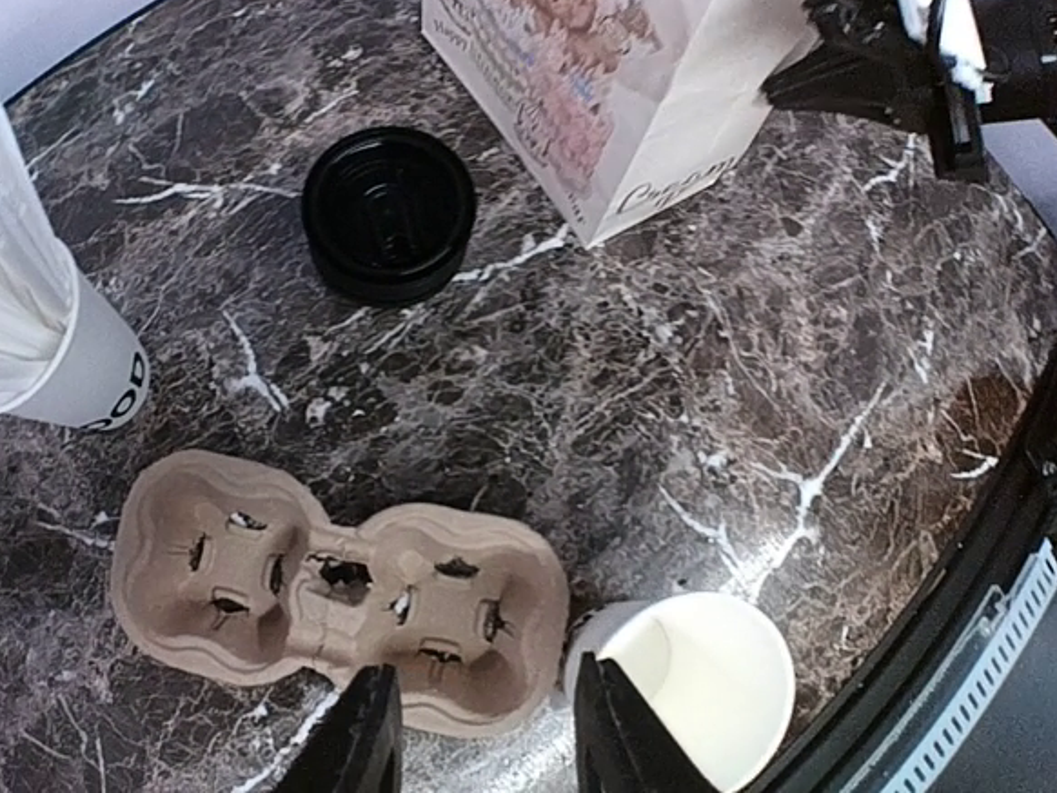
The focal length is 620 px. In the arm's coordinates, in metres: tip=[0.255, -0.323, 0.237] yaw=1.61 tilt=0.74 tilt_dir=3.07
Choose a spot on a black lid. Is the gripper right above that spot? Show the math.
Black lid: pixel (387, 204)
Spot straight below the gripper: (445, 599)
Error right in the image ~ -0.031 m
Error up in the image ~ 0.200 m
Image right, in the arm's axes = (cos(yaw), sin(yaw)) = (cos(1.61), sin(1.61)) = (-0.039, 0.999)
Image up, in the arm's axes = (-sin(yaw), cos(yaw)) = (-0.999, -0.039)
Move = error right * image right + error up * image up = -0.031 * (-0.039, 0.999) + 0.200 * (-0.999, -0.039) = (-0.199, -0.039) m
Goal = tip + move = (0.255, -0.323) + (-0.199, -0.039) = (0.056, -0.362) m
Distance to move = sqrt((-0.199)**2 + (-0.039)**2) = 0.203 m
Lined up (within 0.02 m)? 0.203 >= 0.02, so no
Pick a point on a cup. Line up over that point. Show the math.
Cup: pixel (741, 670)
Spot straight below the gripper: (445, 599)
Error right in the image ~ 0.114 m
Error up in the image ~ -0.031 m
Image right, in the arm's axes = (cos(yaw), sin(yaw)) = (cos(1.61), sin(1.61)) = (-0.039, 0.999)
Image up, in the arm's axes = (-sin(yaw), cos(yaw)) = (-0.999, -0.039)
Move = error right * image right + error up * image up = 0.114 * (-0.039, 0.999) + (-0.031) * (-0.999, -0.039) = (0.027, 0.115) m
Goal = tip + move = (0.255, -0.323) + (0.027, 0.115) = (0.282, -0.208) m
Distance to move = sqrt(0.027**2 + 0.115**2) = 0.118 m
Lined up before moving (within 0.02 m)? 0.118 >= 0.02, so no
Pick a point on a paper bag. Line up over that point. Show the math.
Paper bag: pixel (618, 48)
Spot straight below the gripper: (445, 599)
Error right in the image ~ 0.069 m
Error up in the image ~ 0.220 m
Image right, in the arm's axes = (cos(yaw), sin(yaw)) = (cos(1.61), sin(1.61)) = (-0.039, 0.999)
Image up, in the arm's axes = (-sin(yaw), cos(yaw)) = (-0.999, -0.039)
Move = error right * image right + error up * image up = 0.069 * (-0.039, 0.999) + 0.220 * (-0.999, -0.039) = (-0.222, 0.060) m
Goal = tip + move = (0.255, -0.323) + (-0.222, 0.060) = (0.033, -0.263) m
Distance to move = sqrt((-0.222)**2 + 0.060**2) = 0.230 m
Lined up before moving (within 0.02 m)? 0.230 >= 0.02, so no
